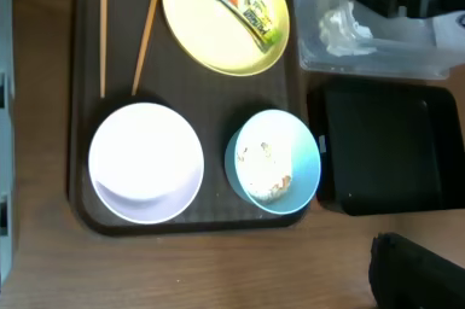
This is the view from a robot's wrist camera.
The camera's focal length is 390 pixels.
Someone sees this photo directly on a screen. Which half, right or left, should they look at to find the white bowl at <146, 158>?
left

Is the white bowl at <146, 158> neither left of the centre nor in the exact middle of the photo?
no

